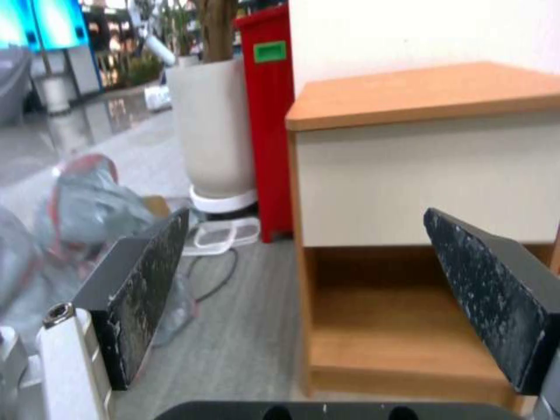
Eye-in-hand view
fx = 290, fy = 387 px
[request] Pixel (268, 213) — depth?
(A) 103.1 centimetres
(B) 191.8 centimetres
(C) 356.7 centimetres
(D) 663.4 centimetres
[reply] A
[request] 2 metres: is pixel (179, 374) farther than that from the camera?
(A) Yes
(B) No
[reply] B
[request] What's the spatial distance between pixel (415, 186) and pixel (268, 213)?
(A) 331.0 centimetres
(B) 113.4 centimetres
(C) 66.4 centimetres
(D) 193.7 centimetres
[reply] C
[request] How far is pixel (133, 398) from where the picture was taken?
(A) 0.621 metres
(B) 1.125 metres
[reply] A
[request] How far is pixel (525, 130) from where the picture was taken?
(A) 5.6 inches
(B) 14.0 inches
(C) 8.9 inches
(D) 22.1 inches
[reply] B
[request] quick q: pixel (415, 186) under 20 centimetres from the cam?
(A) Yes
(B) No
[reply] B
